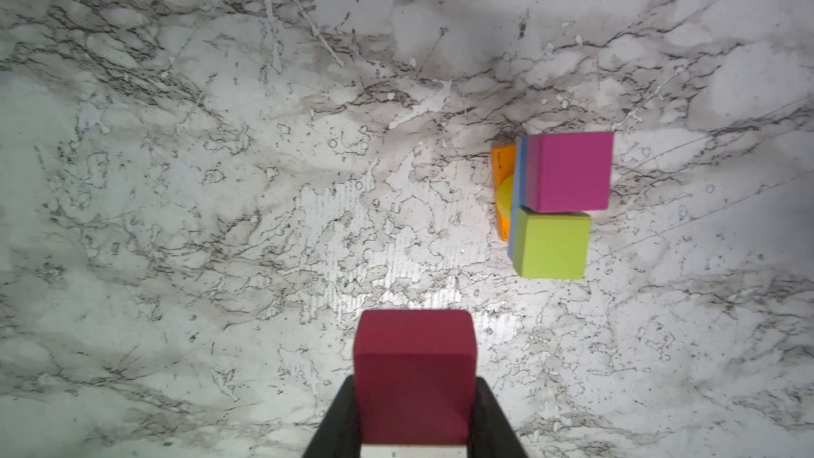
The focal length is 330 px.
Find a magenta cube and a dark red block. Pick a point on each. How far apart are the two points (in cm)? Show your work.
Magenta cube: at (567, 159), depth ~ 13.1 cm
Dark red block: at (413, 348), depth ~ 7.8 cm
Offset across the image ~ 7.8 cm
Depth offset = 13.1 - 7.8 = 5.3 cm
Distance = sqrt(offset across the image**2 + depth offset**2) = sqrt(7.8**2 + 5.3**2) = 9.4 cm
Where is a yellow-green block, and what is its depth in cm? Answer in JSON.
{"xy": [550, 252], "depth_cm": 15.5}
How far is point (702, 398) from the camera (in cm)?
26.2
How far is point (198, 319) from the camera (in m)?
0.244
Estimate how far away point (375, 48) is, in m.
0.206
